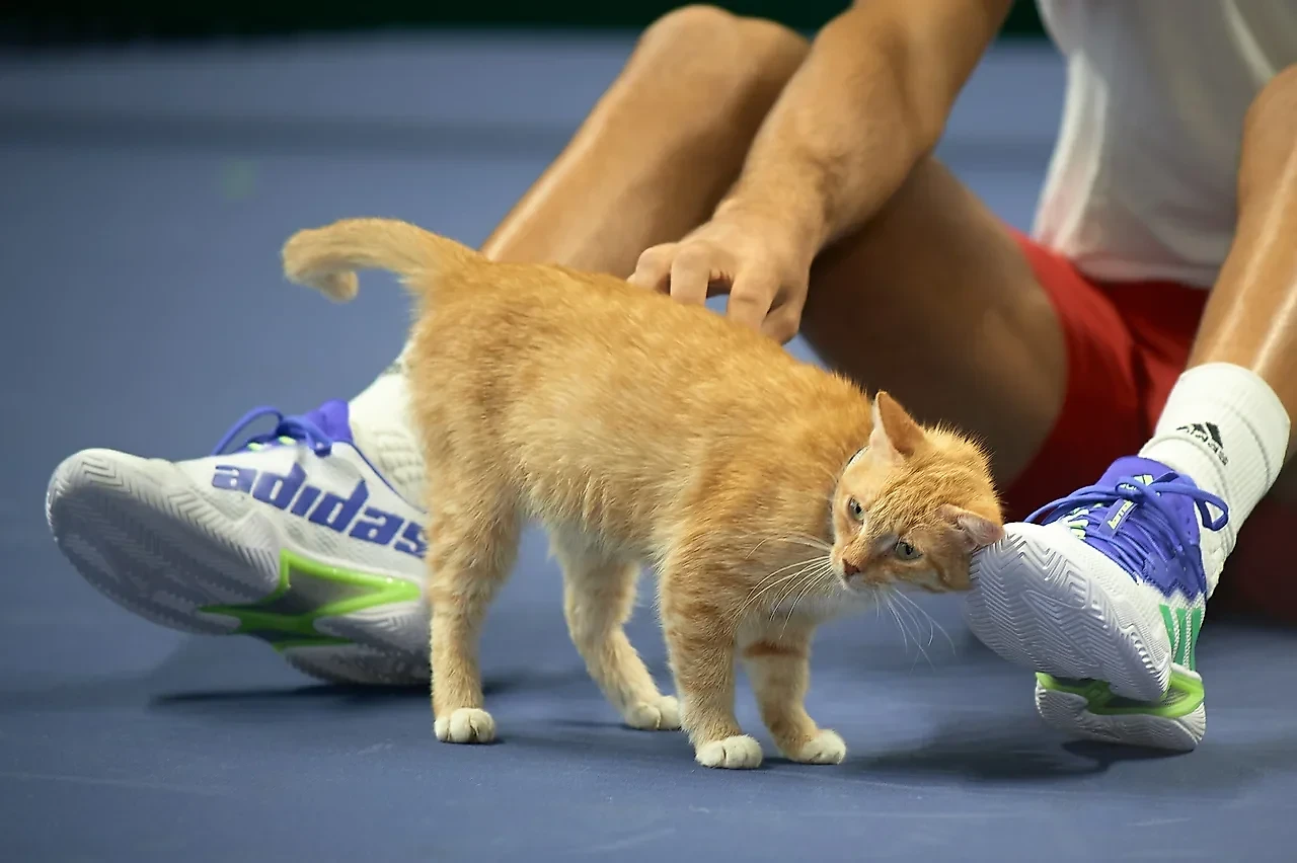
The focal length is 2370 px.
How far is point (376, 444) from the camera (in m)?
1.74
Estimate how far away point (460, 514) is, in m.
1.61
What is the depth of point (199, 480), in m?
1.64
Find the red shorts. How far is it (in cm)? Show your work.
Pixel: (1130, 408)
Edge pixels: (1021, 235), (1286, 621)
Size in pixels = √((1286 − 1021)² + (621 − 235)²) = 468 px
Physical size ≈ 37.4 cm
Depth = focal length × physical size / size in pixels = 2370 × 37.4 / 468 = 189.4 cm
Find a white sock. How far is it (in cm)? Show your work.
Pixel: (1223, 444)
Edge pixels: (1213, 589), (1218, 363)
Size in pixels = √((1218 − 1213)² + (589 − 363)²) = 226 px
Physical size ≈ 14.9 cm
Depth = focal length × physical size / size in pixels = 2370 × 14.9 / 226 = 156.3 cm
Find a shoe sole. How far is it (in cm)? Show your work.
Pixel: (212, 569)
Edge pixels: (49, 488), (427, 676)
Size in pixels = √((427 − 49)² + (676 − 488)²) = 422 px
Physical size ≈ 29.0 cm
Depth = focal length × physical size / size in pixels = 2370 × 29.0 / 422 = 162.9 cm
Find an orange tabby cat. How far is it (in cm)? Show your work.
Pixel: (653, 483)
Edge pixels: (284, 265), (964, 587)
Size in pixels = √((964 − 284)² + (587 − 265)²) = 752 px
Physical size ≈ 49.0 cm
Depth = focal length × physical size / size in pixels = 2370 × 49.0 / 752 = 154.4 cm
